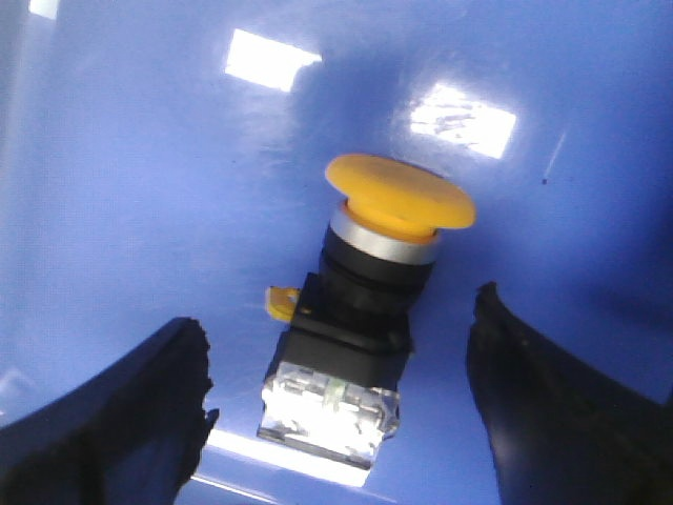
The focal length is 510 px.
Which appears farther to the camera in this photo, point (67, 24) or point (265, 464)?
point (265, 464)

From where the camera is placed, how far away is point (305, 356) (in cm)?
13.6

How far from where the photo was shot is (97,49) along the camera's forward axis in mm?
146

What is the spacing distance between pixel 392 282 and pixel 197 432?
0.185 ft

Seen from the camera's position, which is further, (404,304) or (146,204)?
(146,204)

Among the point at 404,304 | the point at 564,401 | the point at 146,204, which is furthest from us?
the point at 146,204

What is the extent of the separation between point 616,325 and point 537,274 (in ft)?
0.095

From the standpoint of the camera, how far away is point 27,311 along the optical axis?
0.554 ft

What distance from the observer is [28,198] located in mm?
158

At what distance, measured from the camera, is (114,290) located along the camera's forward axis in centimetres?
16.4

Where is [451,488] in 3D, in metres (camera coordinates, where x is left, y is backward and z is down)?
(-0.038, -0.175, 0.087)

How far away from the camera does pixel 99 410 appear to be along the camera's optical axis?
0.244 ft

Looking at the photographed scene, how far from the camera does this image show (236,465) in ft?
0.584

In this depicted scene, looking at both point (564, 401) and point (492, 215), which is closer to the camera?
point (564, 401)

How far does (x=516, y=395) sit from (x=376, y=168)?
2.41 inches

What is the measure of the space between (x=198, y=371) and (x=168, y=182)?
64 millimetres

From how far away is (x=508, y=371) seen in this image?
100 mm

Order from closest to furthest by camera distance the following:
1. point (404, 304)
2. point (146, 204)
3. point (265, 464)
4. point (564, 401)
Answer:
point (564, 401) < point (404, 304) < point (146, 204) < point (265, 464)

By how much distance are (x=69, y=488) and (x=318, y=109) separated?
0.353ft

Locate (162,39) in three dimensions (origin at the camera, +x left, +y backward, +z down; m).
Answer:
(0.049, -0.144, -0.053)

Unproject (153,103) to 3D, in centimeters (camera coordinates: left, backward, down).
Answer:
(5.3, -14.9, -3.6)

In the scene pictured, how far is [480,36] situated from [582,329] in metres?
0.091

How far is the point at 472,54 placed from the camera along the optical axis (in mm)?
140
